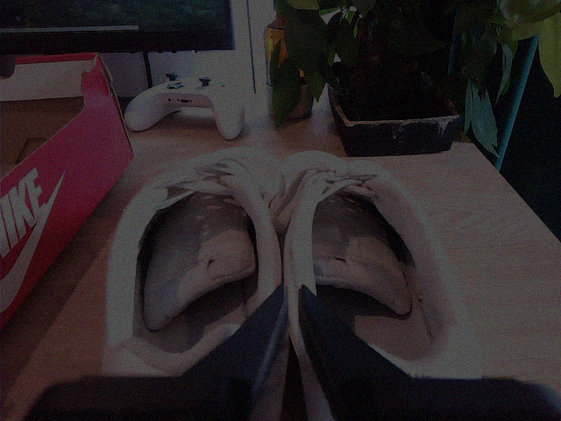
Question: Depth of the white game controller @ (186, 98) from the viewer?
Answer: 0.481 m

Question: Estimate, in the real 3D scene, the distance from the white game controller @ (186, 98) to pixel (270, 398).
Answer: 0.443 m

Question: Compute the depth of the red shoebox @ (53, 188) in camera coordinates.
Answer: 0.277 m

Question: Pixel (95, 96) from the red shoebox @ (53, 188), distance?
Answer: 0.094 m

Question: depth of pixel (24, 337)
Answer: 0.257 m

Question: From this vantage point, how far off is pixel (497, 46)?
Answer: 0.417 m

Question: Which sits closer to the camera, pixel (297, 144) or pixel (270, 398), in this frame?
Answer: pixel (270, 398)

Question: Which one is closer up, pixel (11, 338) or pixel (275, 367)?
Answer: pixel (275, 367)

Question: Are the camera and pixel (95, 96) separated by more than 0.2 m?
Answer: yes

